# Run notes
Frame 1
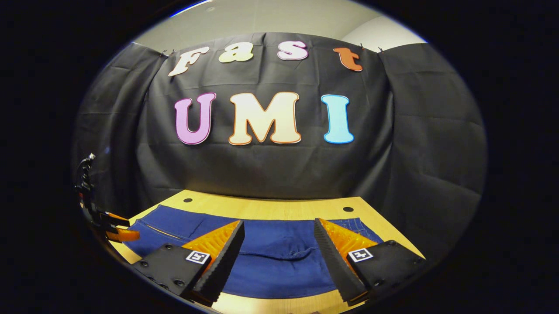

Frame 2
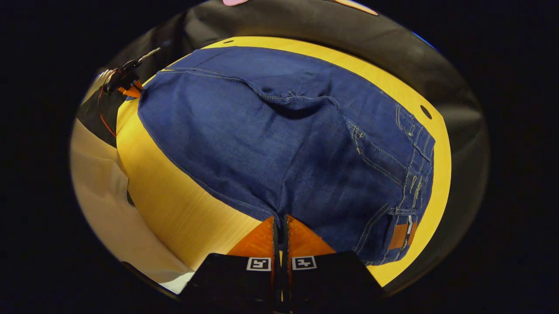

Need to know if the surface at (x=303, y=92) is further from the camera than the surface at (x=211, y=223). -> yes
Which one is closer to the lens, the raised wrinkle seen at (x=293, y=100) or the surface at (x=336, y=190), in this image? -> the surface at (x=336, y=190)
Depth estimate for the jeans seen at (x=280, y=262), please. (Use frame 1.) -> 11.2in
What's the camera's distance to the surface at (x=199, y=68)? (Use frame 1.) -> 23.0in
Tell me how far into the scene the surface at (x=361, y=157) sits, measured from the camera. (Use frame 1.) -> 26.9in
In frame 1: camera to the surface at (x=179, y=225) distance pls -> 14.8in
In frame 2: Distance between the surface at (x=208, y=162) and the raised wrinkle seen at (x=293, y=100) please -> 5.7in
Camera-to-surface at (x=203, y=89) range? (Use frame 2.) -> 8.0in
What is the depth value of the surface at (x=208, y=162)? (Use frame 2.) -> 6.5in
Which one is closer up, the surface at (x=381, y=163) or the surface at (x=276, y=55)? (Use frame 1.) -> the surface at (x=276, y=55)
